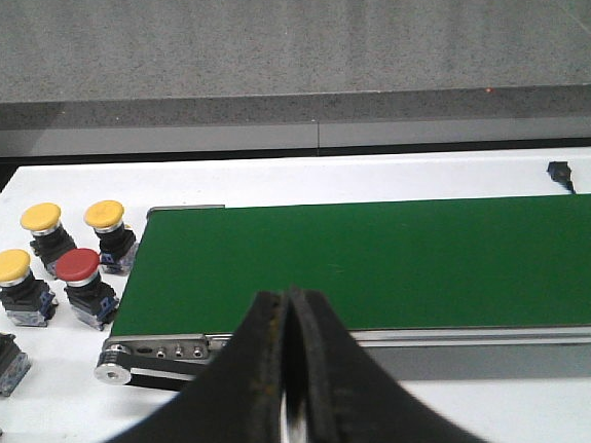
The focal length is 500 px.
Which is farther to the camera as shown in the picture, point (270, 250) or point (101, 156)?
point (101, 156)

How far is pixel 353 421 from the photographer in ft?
0.22

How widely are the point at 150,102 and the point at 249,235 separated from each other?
26.2cm

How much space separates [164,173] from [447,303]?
414 mm

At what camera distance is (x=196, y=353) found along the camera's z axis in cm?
39.4

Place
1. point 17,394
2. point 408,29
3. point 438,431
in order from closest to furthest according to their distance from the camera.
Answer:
1. point 438,431
2. point 17,394
3. point 408,29

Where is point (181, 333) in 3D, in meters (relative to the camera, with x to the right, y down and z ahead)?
(-0.089, 0.087, 0.395)

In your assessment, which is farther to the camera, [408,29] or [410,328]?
[408,29]

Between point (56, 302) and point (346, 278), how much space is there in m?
0.29

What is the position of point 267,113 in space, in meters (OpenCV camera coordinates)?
(-0.035, -0.137, 0.637)

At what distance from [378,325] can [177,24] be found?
618mm

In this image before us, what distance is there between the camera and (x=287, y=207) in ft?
1.64

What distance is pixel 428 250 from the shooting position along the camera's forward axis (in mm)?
448

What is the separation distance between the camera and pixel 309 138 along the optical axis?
2.189 feet

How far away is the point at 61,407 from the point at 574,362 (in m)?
0.44

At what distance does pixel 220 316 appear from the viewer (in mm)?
406

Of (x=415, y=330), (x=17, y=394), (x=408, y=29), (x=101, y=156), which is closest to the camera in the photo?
(x=415, y=330)

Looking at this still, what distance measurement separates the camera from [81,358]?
1.516ft

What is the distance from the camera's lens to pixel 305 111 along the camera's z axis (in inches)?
24.94

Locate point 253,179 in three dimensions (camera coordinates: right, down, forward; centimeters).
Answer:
(-5.5, -5.5, 64.8)

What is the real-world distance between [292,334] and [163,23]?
80.4cm

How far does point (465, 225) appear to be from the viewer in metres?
0.47
